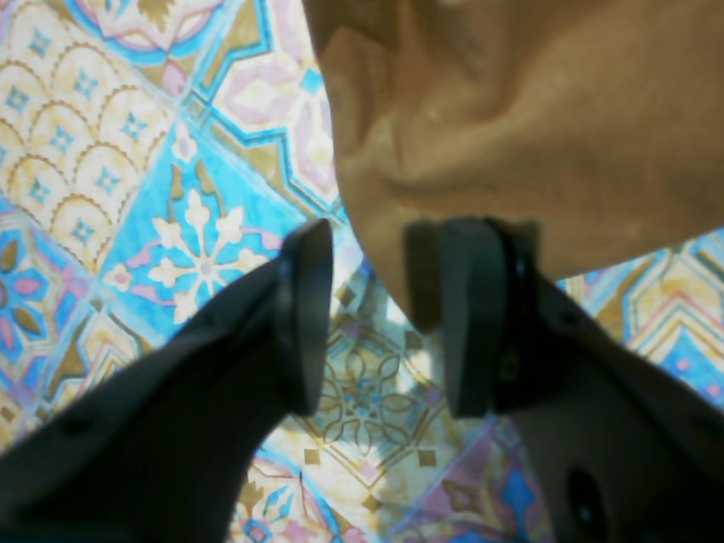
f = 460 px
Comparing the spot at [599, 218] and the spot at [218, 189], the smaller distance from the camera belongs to the spot at [599, 218].
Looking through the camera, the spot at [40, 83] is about 225mm away.
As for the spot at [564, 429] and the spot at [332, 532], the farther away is the spot at [332, 532].
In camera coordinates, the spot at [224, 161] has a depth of 202mm.
